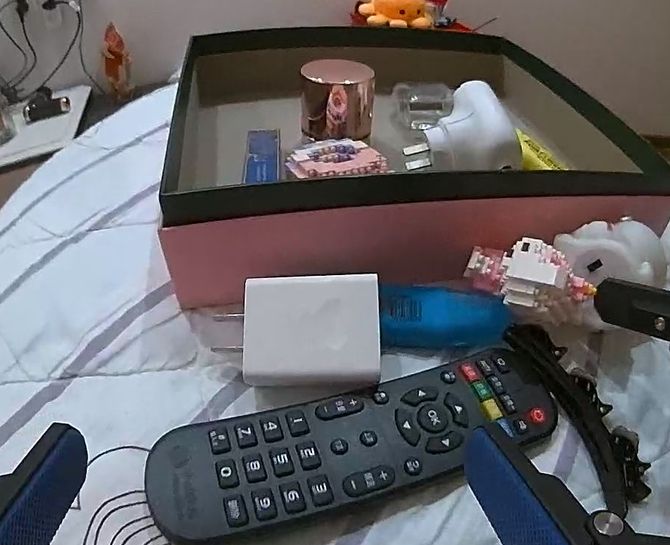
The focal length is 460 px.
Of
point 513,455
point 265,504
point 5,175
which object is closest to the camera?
point 513,455

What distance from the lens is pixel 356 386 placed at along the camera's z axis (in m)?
0.16

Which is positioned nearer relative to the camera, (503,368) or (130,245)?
(503,368)

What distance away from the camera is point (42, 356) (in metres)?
0.17

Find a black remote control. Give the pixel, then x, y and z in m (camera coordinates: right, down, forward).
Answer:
[349, 449], at (0.006, 0.057, 0.141)

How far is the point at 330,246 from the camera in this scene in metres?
0.19

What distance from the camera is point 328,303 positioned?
0.16 metres

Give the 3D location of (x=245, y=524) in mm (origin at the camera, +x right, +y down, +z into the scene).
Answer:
(-24, 74, 117)

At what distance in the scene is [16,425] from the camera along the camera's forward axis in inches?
5.52

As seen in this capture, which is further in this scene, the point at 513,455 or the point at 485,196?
the point at 485,196

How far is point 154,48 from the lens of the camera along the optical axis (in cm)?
112.7

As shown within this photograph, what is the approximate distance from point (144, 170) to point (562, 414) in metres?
0.27

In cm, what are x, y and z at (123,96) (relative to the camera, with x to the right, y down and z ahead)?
(-56.4, -49.5, 109.3)

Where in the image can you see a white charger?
[311,330]

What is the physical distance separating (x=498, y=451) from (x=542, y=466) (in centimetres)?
7.2

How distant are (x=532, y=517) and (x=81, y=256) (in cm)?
22.7

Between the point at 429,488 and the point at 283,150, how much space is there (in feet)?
0.73

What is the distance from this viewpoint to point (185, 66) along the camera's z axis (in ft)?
0.89

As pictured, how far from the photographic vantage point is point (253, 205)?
16.9 centimetres
